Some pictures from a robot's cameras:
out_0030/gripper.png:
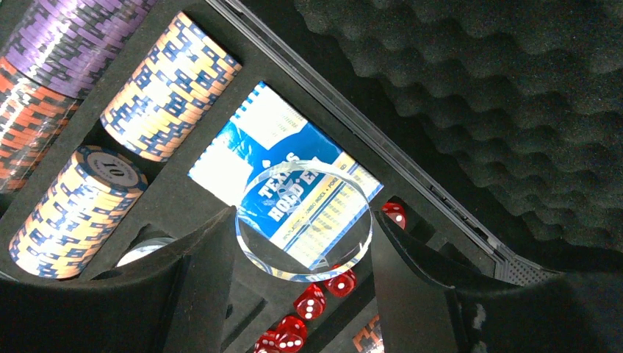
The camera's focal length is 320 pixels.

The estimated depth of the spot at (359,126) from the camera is 183 millimeters.
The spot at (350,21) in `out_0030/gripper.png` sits 150 millimeters from the camera.
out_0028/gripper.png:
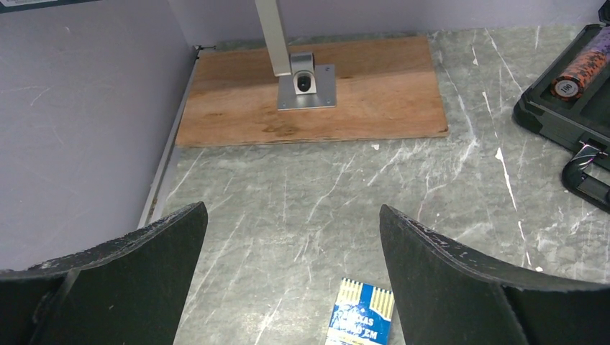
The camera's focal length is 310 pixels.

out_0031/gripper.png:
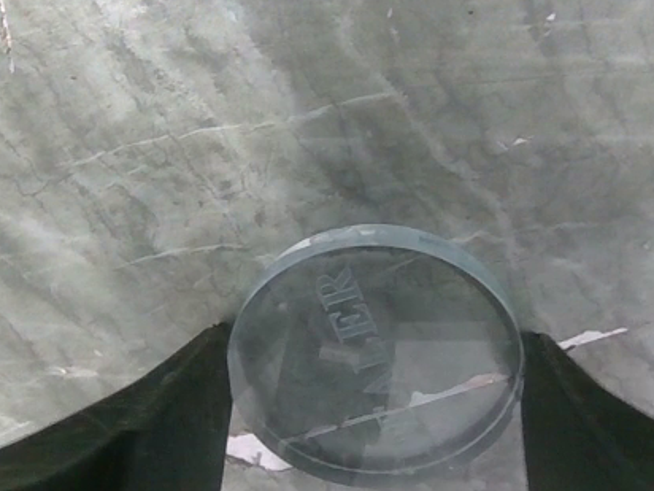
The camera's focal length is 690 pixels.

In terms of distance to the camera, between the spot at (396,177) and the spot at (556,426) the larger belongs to the spot at (396,177).
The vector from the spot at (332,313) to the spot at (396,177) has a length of 32 millimeters.
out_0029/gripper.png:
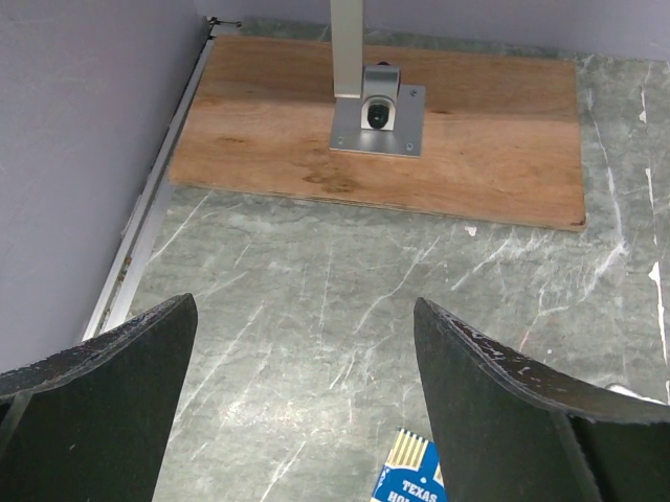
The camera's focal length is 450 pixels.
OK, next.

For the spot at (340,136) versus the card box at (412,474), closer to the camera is the card box at (412,474).
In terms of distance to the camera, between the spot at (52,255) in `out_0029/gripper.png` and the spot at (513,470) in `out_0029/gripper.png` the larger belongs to the spot at (52,255) in `out_0029/gripper.png`.
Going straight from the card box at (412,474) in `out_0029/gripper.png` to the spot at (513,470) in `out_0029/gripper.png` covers 321 millimeters.
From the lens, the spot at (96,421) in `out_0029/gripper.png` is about 84 millimeters away.
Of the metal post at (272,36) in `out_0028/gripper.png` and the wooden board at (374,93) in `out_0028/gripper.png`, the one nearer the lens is the metal post.
